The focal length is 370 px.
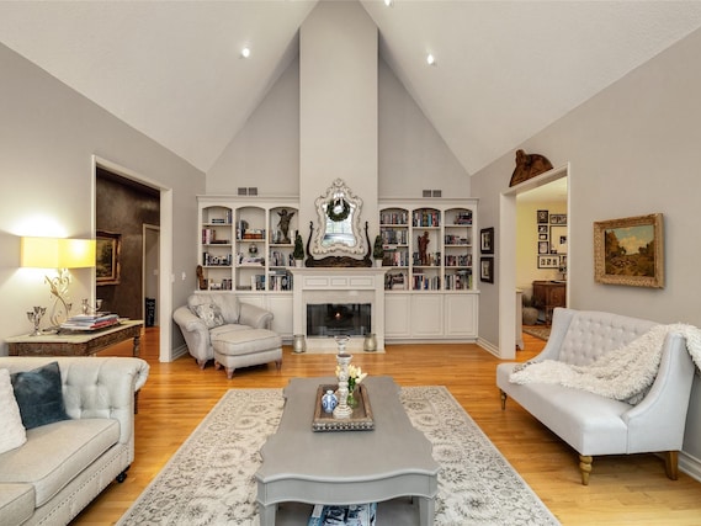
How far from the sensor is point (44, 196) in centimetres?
300

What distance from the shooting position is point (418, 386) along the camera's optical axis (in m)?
4.12

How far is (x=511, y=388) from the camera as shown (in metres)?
3.17

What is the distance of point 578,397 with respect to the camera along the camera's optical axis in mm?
2543

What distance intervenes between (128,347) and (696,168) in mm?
7046

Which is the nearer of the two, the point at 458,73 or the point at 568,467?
the point at 568,467

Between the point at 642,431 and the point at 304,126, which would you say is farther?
the point at 304,126

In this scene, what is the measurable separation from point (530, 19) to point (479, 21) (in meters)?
0.63

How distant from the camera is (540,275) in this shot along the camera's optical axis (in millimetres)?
8727

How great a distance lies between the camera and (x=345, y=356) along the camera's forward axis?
7.69ft

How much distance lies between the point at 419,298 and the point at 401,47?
3.92 meters

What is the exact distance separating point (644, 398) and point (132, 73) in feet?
16.4

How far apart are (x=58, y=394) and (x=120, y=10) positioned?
3.00m

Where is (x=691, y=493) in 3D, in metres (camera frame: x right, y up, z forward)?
(2.08, -1.40, 2.25)

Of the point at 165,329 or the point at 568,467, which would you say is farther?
the point at 165,329

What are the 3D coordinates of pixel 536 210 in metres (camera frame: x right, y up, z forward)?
(4.38, 1.25, 8.71)

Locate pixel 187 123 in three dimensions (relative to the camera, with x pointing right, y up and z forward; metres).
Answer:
(-2.21, 1.89, 5.07)

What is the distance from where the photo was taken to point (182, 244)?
563cm

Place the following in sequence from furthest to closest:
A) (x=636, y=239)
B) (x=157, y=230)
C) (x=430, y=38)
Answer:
1. (x=157, y=230)
2. (x=430, y=38)
3. (x=636, y=239)

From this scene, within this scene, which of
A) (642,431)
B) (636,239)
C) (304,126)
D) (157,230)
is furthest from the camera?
(157,230)

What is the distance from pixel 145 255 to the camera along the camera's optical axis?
774 cm

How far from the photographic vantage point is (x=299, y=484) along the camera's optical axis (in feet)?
5.42

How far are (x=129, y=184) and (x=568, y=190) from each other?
6.91m
